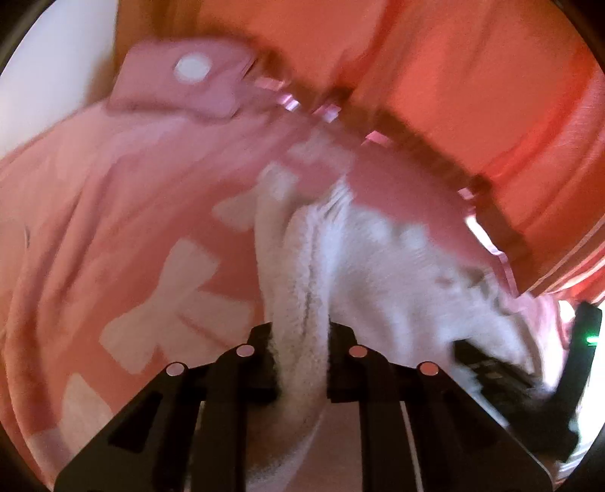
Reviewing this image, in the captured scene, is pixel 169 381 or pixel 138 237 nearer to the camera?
pixel 169 381

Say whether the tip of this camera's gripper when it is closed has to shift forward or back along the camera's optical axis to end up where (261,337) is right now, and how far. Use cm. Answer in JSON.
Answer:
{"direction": "back", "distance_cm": 3.8}

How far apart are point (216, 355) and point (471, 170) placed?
19.88 inches

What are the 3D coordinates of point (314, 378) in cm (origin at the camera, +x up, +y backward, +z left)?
(-4.6, -7.7, -0.4)

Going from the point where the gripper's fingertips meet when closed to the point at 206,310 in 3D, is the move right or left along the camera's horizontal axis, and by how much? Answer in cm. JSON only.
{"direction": "left", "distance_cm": 7.0}

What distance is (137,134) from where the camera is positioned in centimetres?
21.1

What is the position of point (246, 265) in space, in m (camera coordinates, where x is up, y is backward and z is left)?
(-0.009, -0.184, 0.046)

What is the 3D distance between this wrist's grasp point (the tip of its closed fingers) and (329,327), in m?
0.035

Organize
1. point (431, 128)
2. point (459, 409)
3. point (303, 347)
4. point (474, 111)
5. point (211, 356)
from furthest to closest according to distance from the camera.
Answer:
point (431, 128)
point (474, 111)
point (211, 356)
point (303, 347)
point (459, 409)

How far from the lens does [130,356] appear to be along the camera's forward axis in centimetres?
11.4

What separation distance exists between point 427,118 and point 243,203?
0.346 meters

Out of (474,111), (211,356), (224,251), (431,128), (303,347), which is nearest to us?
(303,347)

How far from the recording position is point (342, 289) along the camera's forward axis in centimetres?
20.0

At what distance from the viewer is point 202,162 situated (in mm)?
224

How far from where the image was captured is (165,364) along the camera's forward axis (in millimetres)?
123

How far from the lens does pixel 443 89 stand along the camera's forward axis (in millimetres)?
256

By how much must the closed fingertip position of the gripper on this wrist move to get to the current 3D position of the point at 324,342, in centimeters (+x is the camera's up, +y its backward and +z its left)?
(-0.1, 4.1, -0.9)

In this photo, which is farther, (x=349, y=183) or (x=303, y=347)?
(x=349, y=183)

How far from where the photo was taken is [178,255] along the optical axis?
0.167 metres

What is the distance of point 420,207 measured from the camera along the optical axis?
1.075 ft

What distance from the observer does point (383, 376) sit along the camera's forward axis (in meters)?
0.067

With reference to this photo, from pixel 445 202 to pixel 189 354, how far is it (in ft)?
1.472

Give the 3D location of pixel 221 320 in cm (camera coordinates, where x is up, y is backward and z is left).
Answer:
(-4.7, -15.5, 5.9)

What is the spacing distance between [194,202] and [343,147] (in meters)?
0.250

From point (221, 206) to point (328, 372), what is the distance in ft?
0.579

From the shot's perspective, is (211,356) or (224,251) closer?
(211,356)

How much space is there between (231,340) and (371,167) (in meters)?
0.315
